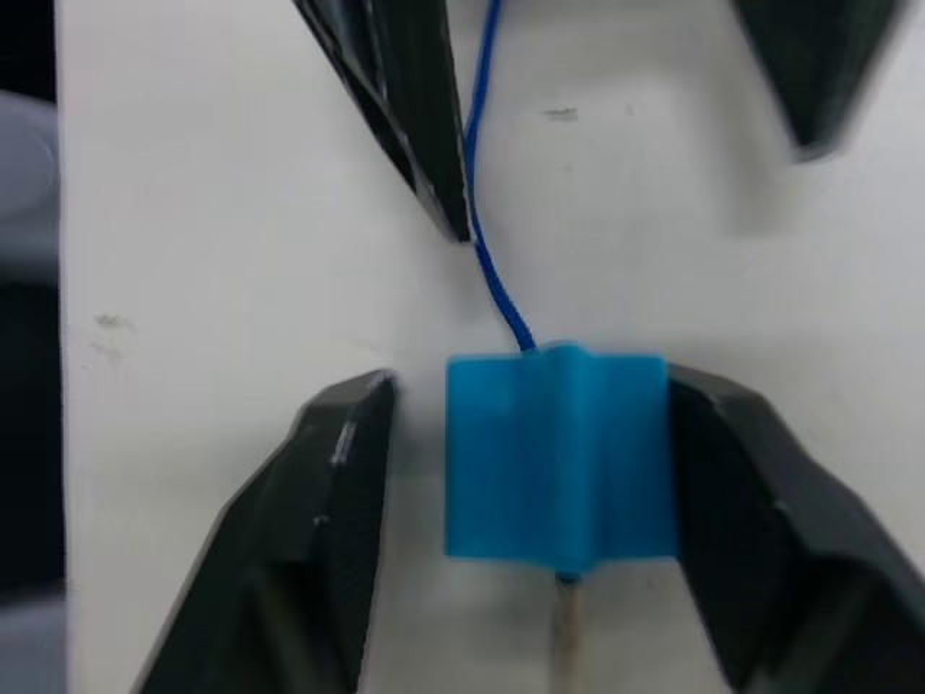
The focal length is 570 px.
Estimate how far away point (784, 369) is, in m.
0.10
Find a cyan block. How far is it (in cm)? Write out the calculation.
Position in the image: (560, 476)
Edges: (562, 344), (562, 573)
Size in the image = 573 − 344 = 229 px
Physical size ≈ 3.2 cm
Depth = focal length × physical size / size in the image = 570 × 3.2 / 229 = 8.0 cm
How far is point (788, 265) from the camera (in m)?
0.10
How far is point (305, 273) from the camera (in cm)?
10.8
